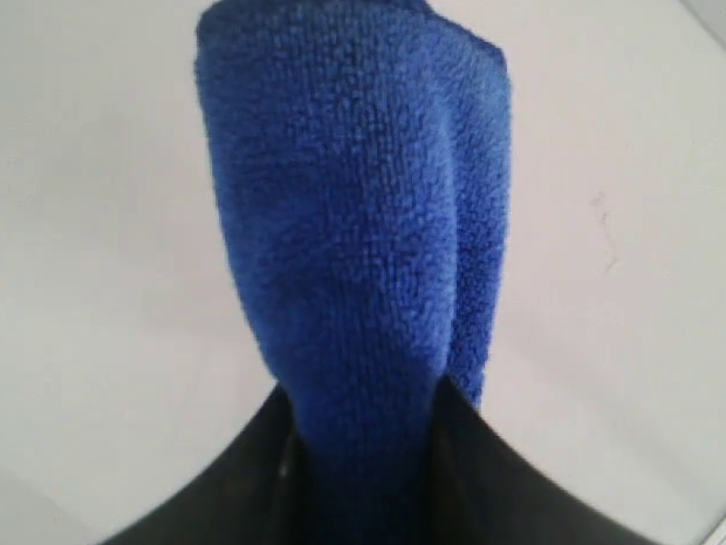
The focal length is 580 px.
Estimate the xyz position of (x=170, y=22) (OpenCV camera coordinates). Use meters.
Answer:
(-0.056, -0.073, 0.166)

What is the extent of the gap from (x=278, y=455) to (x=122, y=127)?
0.417 feet

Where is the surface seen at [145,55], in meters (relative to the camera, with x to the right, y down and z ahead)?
(-0.063, -0.063, 0.166)

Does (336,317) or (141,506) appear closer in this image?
(336,317)

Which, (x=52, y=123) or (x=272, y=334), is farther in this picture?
(x=52, y=123)

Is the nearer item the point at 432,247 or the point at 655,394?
the point at 432,247

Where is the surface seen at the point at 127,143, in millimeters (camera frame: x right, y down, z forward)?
(-70, -38, 170)

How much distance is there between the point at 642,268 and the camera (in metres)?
0.197

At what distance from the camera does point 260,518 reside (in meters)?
0.065

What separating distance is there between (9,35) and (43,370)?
0.322 ft

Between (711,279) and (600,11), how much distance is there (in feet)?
0.321

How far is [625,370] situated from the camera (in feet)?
0.665

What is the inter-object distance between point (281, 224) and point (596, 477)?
174 millimetres

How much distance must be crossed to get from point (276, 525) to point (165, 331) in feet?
0.420

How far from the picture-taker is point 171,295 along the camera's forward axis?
180mm

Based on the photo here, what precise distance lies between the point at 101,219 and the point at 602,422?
17.8 centimetres

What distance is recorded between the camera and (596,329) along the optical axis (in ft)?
0.652

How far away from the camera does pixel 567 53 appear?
0.182 metres

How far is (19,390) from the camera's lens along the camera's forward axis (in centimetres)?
17.9

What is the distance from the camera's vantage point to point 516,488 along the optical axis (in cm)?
6.8

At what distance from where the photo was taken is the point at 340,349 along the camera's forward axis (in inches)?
3.37
